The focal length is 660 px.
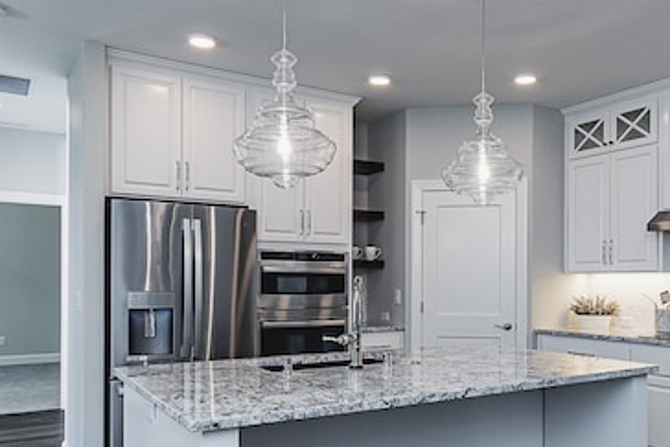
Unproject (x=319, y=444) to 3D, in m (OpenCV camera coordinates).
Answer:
(-0.06, 0.85, 2.49)

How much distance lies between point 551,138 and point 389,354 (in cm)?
281

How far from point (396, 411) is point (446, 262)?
260 cm

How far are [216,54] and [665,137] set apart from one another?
3.01m

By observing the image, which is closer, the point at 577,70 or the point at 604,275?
the point at 577,70

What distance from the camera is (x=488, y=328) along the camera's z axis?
4.97 m

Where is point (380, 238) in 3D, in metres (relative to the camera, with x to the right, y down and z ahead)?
(0.40, 0.13, 5.63)

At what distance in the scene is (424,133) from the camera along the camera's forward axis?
17.4 feet

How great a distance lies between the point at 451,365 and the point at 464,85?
254 centimetres

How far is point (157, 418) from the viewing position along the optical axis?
7.49 ft

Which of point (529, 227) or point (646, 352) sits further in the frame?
point (529, 227)

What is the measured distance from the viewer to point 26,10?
146 inches

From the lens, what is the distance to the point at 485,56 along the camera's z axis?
13.2ft

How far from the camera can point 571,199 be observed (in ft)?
16.6

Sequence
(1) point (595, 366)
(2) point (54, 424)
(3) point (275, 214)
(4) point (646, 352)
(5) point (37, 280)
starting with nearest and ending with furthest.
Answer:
(1) point (595, 366)
(4) point (646, 352)
(3) point (275, 214)
(2) point (54, 424)
(5) point (37, 280)

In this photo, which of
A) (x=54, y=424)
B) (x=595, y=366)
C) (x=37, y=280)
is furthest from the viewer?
(x=37, y=280)

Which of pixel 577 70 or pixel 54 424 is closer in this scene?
pixel 577 70

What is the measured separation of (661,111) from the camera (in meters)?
4.39

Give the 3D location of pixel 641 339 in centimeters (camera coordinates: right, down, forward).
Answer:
(199, 75, 401)

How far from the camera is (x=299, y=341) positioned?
4.63 metres

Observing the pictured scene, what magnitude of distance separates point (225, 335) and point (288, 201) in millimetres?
1063

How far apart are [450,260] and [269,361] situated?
2.52 meters

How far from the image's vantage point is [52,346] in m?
10.5
